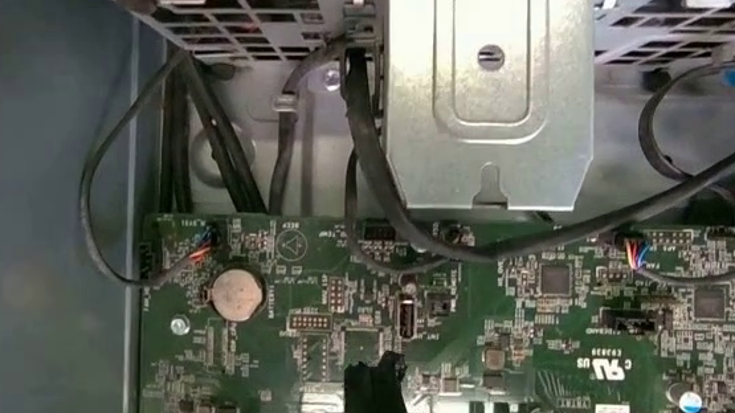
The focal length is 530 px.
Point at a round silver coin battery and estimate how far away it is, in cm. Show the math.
Position in the image: (237, 297)
Endpoints: (218, 313), (254, 276)
Apparent size = √((254 - 218)² + (313 - 276)²) = 52 px
Actual size ≈ 2.0 cm
Distance = focal length × actual size / apparent size = 530 × 2.0 / 52 = 20.4 cm
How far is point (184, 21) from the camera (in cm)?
16.2
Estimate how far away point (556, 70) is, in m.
0.12
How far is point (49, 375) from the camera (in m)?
0.16
